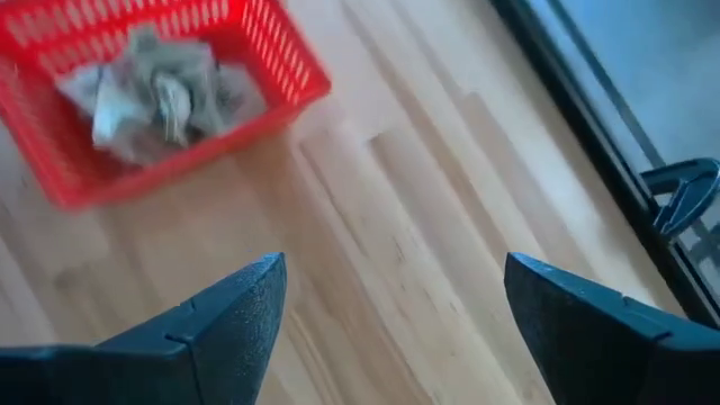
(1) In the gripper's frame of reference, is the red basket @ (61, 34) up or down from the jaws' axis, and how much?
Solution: 7 centimetres up
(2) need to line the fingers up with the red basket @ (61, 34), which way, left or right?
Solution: left
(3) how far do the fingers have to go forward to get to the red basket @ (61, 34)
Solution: roughly 13 centimetres
